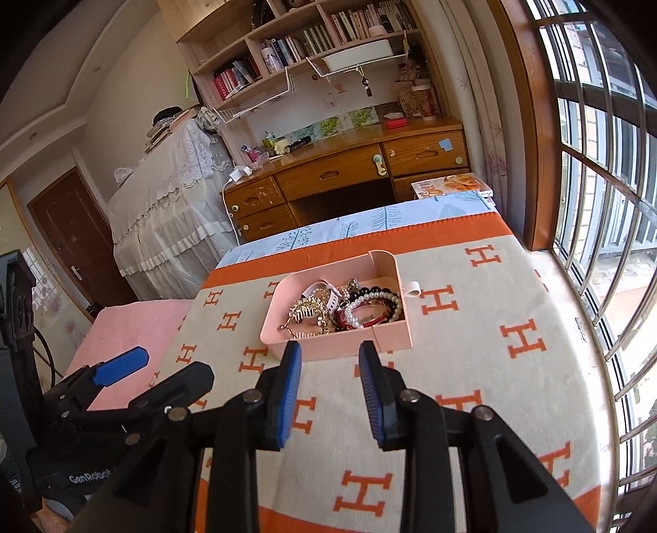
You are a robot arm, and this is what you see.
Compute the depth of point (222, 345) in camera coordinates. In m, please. Approximately 0.387 m
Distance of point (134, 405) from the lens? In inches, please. Approximately 3.0 in
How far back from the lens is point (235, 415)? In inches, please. Approximately 2.7 in
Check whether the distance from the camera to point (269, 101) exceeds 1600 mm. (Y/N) N
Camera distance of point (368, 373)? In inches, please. Approximately 3.8 in
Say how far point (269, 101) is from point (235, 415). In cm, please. Approximately 144.0 cm
